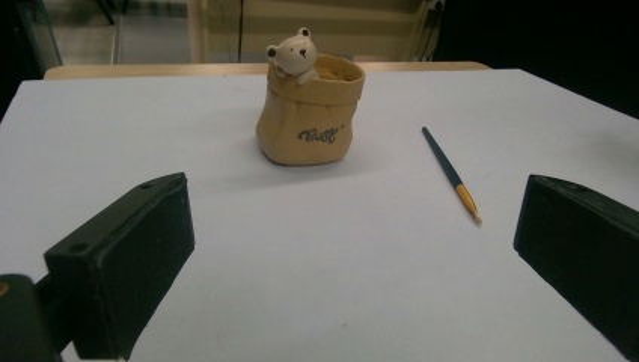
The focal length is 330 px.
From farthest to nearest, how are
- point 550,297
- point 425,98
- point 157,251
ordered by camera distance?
point 425,98
point 550,297
point 157,251

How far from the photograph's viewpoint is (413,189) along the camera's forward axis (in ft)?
0.924

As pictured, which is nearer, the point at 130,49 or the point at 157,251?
the point at 157,251

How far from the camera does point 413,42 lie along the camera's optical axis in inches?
73.27

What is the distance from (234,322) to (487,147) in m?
0.327

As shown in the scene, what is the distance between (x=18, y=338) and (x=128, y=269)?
0.066 ft

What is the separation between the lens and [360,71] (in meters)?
0.268

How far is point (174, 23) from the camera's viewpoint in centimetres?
302.7

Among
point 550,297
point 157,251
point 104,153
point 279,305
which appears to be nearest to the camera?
point 157,251

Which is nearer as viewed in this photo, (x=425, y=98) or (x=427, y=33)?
(x=425, y=98)

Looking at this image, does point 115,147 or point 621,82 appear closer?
point 115,147

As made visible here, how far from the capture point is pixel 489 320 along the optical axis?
190 mm

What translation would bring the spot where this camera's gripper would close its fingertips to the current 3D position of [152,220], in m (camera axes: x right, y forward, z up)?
(-0.047, -0.038, -0.007)

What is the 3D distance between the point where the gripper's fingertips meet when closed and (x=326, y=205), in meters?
0.138

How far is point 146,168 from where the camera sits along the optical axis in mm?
251

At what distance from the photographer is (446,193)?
28.4 cm

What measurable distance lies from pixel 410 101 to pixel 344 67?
0.604 ft

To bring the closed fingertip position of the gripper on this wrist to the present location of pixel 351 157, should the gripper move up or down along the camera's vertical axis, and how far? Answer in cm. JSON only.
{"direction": "up", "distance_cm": 2.4}

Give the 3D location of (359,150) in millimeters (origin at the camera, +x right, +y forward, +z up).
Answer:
(39, 321, 30)

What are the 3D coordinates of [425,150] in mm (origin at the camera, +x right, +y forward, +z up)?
(111, 342, 32)

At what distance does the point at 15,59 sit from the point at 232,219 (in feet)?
4.280

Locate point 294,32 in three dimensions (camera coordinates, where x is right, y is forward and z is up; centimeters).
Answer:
(-12.2, 161.4, 73.6)

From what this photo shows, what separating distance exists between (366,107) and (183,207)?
344 mm

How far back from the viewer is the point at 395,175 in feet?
0.965

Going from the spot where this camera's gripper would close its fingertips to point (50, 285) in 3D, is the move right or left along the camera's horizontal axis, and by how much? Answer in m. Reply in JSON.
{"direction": "left", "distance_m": 0.057}

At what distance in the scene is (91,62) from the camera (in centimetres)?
210.5

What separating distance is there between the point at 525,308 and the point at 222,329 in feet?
0.591
